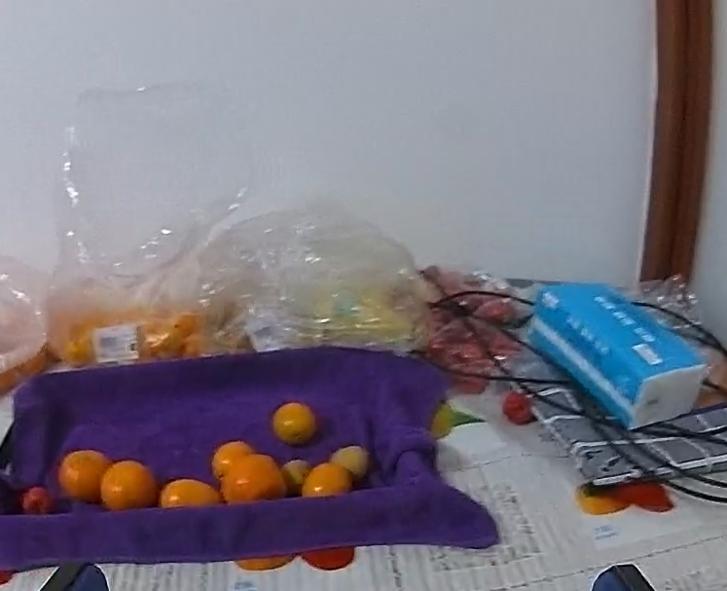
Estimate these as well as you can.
Operator: From the viewpoint of this shot, is the spot at pixel 319,39 under 16 inches away? Yes or no?
Robot: no
Operator: From the viewpoint of this shot, is the spot at pixel 403,430 under 8 inches away? Yes or no?
Robot: no
Operator: From the viewpoint of this shot, is the spot at pixel 720,168 under 13 inches away? Yes or no?
Robot: no
Operator: From the viewpoint of this shot, is the spot at pixel 83,238 under 30 inches away? Yes or no?
Robot: yes
Operator: From the viewpoint of this shot, is the spot at pixel 468,387 under 30 inches away? Yes or no?
Robot: yes
Operator: From the viewpoint of this shot, is the spot at pixel 433,115 under 51 inches away? Yes or no?
Robot: yes
Operator: Estimate how far the spot at pixel 720,168 lies from the spot at pixel 319,39 in the physical scene. I need it in inches.
Robot: approximately 18.9 inches
Operator: Depth of the spot at pixel 115,372 from the viewer? I need it in inches.
Robot: approximately 20.6 inches
